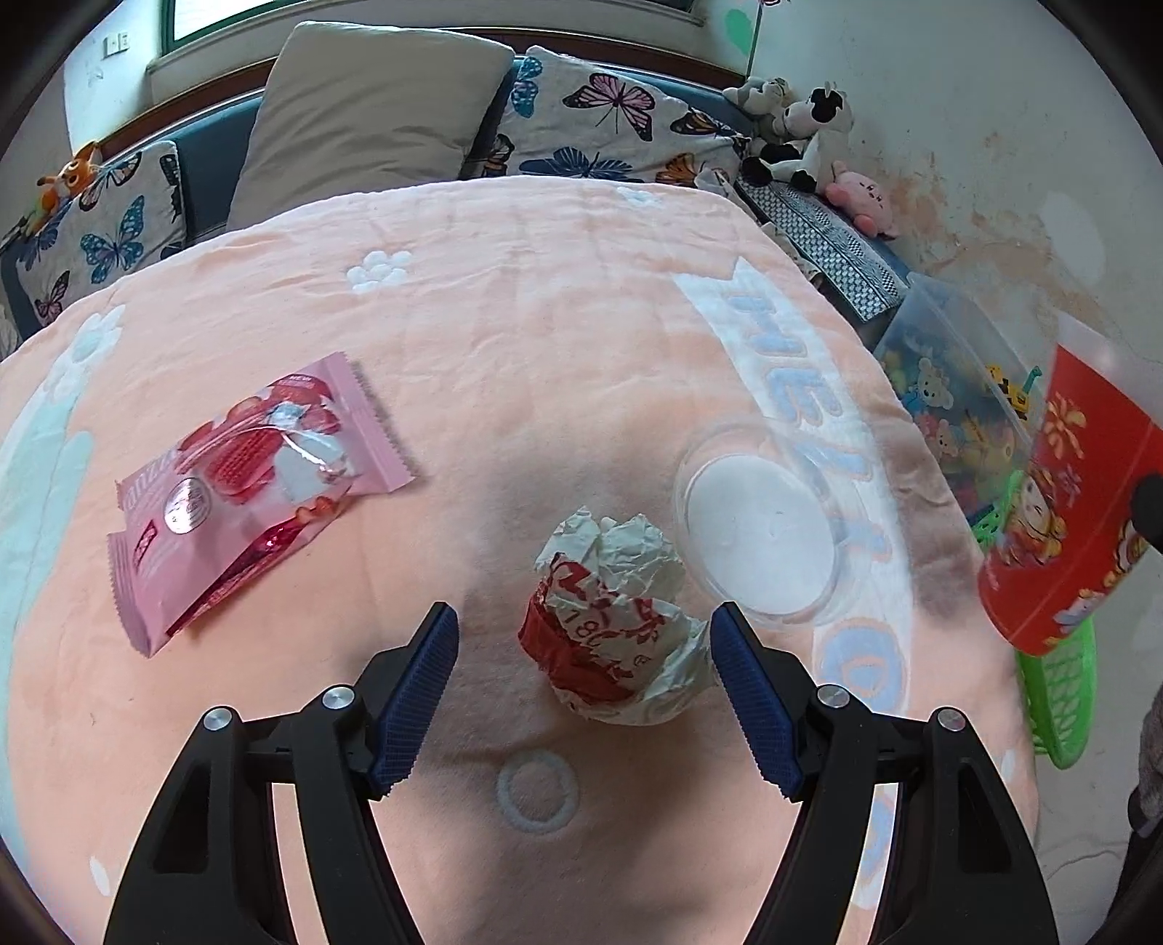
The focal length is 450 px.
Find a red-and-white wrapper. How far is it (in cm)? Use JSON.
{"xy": [619, 654], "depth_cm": 10.7}
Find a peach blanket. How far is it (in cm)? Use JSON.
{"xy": [546, 336], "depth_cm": 20.6}
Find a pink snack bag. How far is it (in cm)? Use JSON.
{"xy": [268, 474], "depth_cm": 12.1}
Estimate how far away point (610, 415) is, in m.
0.189
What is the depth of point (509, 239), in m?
0.248
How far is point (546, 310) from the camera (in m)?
0.217
